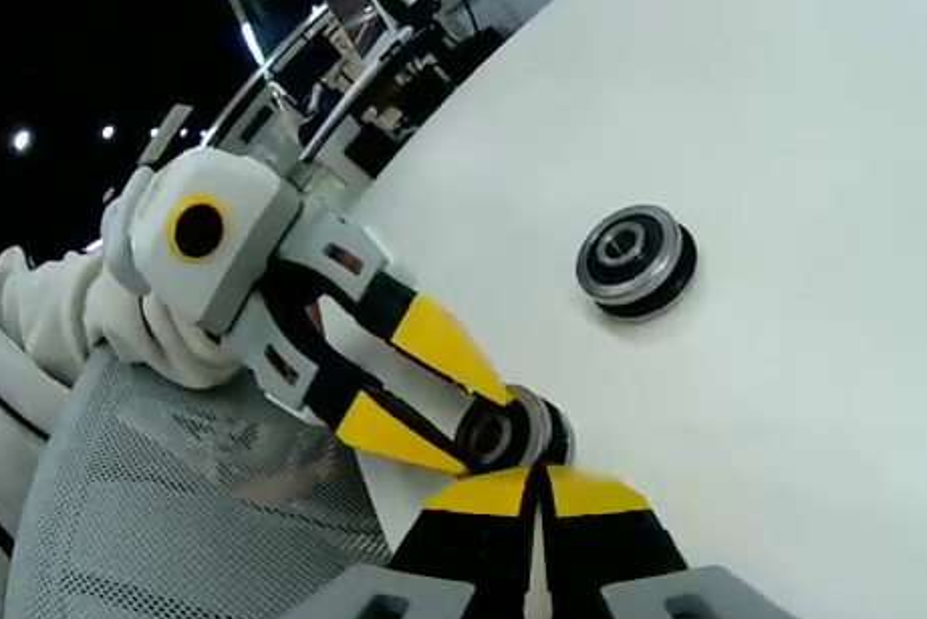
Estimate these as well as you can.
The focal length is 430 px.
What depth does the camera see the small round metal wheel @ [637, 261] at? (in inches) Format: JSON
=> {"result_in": 5.6}
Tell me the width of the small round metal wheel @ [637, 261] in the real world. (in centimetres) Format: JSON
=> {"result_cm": 4.0}
